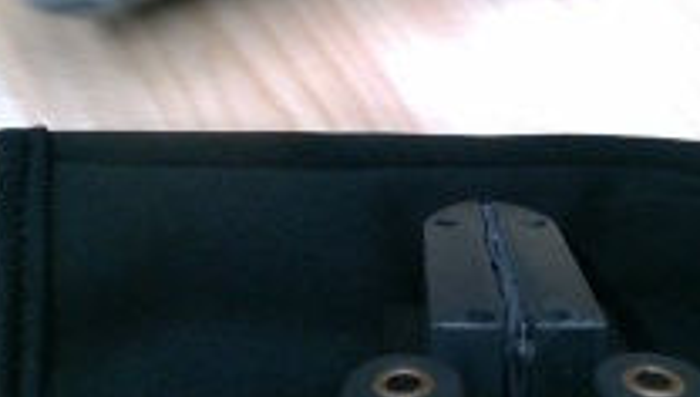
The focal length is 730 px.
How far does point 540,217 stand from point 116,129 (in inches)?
2.70

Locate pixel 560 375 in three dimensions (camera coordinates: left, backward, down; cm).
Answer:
(-2.2, -7.3, 1.8)

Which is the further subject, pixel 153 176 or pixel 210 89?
pixel 210 89

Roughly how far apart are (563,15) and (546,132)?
34 millimetres

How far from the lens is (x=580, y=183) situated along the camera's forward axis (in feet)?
0.325

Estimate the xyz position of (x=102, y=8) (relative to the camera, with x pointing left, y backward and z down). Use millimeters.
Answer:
(44, -136, -34)

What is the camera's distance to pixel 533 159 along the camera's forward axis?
101 millimetres

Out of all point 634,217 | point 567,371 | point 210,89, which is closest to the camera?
point 567,371

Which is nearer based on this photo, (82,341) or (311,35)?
(82,341)

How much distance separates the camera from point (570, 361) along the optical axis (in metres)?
0.073

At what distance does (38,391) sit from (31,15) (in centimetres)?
8.1

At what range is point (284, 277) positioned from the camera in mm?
97

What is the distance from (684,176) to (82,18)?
11.1cm

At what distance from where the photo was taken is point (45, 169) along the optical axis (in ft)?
0.355

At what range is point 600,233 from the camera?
0.315ft

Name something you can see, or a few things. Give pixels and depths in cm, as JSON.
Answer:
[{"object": "black glove", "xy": [217, 264], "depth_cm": 9.8}]

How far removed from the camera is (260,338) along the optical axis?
3.73 inches

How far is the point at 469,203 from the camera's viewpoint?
3.93 inches
